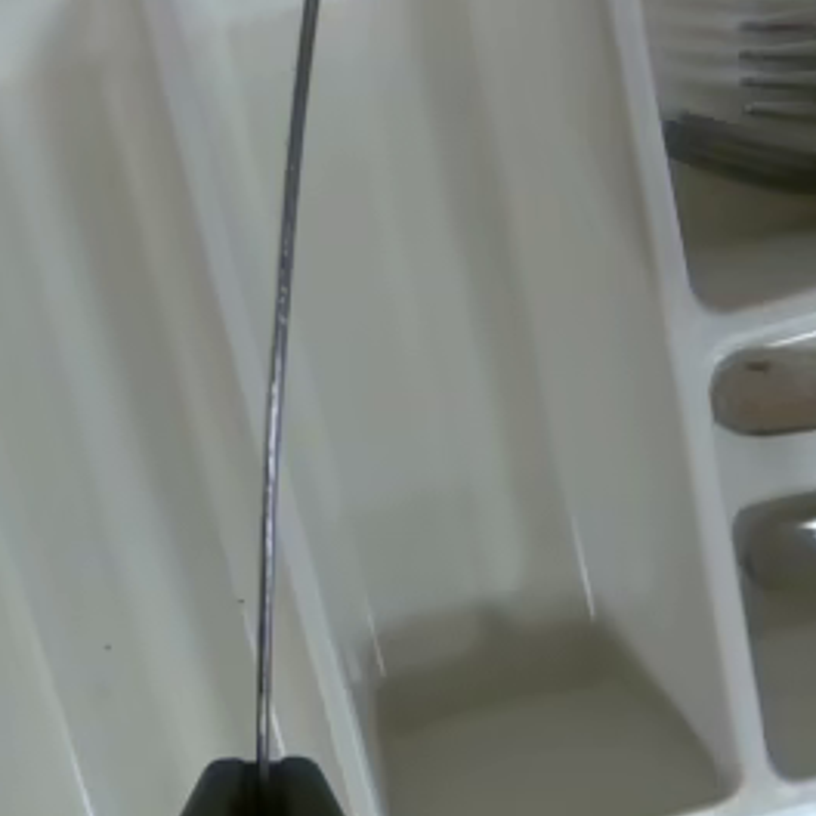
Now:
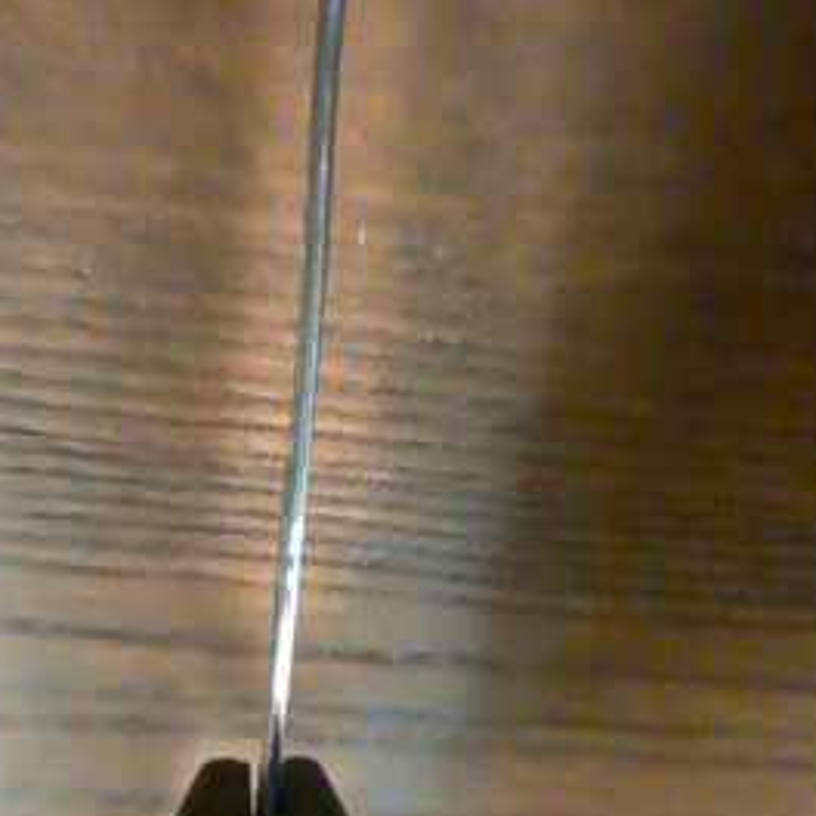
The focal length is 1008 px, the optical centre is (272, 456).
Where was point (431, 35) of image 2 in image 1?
out of view
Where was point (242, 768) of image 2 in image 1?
on the gripper
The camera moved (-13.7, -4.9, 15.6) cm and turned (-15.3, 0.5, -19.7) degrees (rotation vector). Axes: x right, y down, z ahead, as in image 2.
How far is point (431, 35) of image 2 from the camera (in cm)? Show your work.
Same point in image 1: out of view, so can't triangulate
Estimated depth ≈ 7.5 cm
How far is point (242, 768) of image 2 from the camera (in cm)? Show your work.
Same point in image 1: it moves with the camera, so can't triangulate
Estimated depth ≈ 8.9 cm
